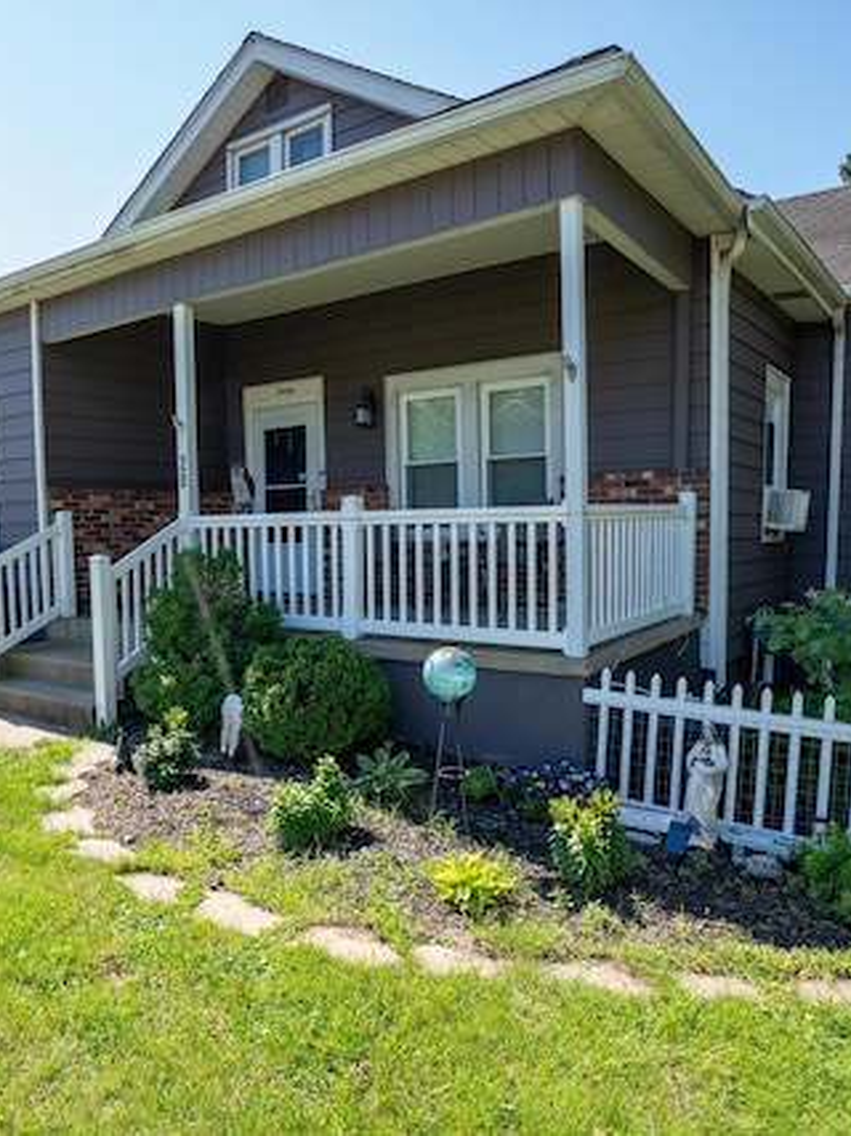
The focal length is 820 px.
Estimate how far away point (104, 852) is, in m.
3.771
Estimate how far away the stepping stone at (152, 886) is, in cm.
340.8
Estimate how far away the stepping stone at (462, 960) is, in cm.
283.2
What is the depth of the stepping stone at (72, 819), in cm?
414.5
